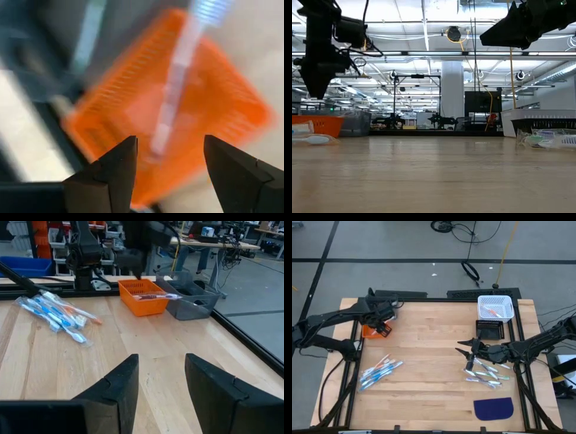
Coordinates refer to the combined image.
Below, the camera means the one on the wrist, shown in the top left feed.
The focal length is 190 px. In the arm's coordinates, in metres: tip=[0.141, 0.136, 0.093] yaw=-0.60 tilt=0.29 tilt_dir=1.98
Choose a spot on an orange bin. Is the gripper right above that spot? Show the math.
Orange bin: at (221, 100)
Where the gripper would land: (184, 109)
Offset right in the picture ≈ 0.036 m
Offset up in the picture ≈ 0.011 m
Picture right, in the arm's axes = (cos(yaw), sin(yaw)) = (cos(-0.60), sin(-0.60)) = (0.825, -0.565)
Picture up, in the arm's axes = (-sin(yaw), cos(yaw)) = (0.565, 0.825)
Move = offset right × picture right + offset up × picture up = 0.036 × (0.825, -0.565) + 0.011 × (0.565, 0.825) = (0.036, -0.011) m
Goal = tip + move = (0.141, 0.136) + (0.036, -0.011) = (0.177, 0.125) m
Length of the move = √(0.036² + (-0.011)²) = 0.038 m
Lined up (within 0.02 m)? 0.038 ≥ 0.02, so no
